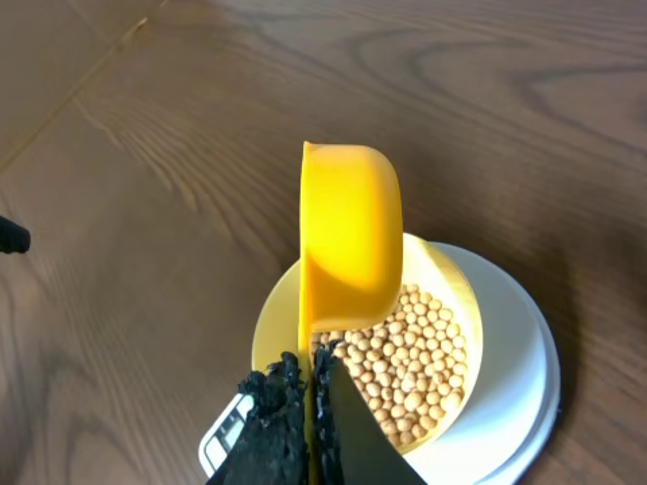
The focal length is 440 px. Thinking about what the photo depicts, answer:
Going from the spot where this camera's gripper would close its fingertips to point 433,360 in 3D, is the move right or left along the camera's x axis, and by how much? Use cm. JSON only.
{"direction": "right", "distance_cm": 6.4}

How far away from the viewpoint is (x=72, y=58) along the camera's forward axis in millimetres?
747

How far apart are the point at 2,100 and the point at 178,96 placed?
36.5cm

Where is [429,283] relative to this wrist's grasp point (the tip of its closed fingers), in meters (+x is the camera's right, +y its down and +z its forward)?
(0.065, -0.012, 0.152)

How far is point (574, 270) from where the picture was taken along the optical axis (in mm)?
273

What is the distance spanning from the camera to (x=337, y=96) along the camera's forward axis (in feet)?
1.481

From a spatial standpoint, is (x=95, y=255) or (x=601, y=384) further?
(x=95, y=255)

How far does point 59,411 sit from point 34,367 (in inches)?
3.11

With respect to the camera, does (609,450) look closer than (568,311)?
Yes

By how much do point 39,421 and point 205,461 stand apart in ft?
0.714

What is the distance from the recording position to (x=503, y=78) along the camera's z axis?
371 millimetres

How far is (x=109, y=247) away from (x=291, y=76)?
0.288 meters

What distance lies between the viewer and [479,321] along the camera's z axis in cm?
19.5

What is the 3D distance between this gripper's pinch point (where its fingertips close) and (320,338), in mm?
168

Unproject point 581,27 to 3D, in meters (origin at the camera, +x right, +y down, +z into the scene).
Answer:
(0.208, -0.174, 0.365)

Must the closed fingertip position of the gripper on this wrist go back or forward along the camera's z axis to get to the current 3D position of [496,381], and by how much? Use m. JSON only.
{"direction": "forward", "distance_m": 0.129}

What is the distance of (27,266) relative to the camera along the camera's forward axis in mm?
543

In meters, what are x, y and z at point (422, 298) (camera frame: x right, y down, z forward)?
(0.056, 0.032, 0.254)

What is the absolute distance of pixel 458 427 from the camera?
8.68 inches

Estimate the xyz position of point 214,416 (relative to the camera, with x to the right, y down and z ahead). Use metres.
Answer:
(-0.082, 0.131, 0.323)

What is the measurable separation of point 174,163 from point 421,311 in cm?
37.7

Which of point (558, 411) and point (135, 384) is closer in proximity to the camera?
point (558, 411)

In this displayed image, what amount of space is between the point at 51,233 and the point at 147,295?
0.244 m

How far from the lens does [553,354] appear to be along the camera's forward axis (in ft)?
0.764

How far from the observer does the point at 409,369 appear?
0.778ft

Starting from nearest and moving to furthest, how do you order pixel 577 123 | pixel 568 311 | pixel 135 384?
pixel 568 311 → pixel 577 123 → pixel 135 384

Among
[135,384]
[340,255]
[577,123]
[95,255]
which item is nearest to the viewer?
[340,255]
